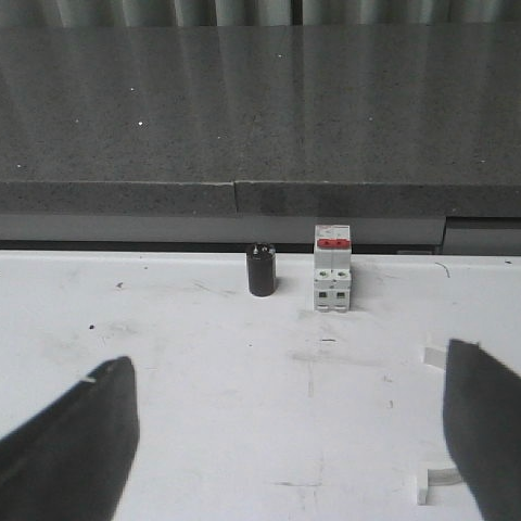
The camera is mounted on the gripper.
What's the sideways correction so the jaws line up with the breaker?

4.0 cm right.

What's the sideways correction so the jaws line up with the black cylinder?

3.0 cm left.

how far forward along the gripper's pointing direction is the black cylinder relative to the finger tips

39.4 cm.

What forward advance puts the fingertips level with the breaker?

38.3 cm.

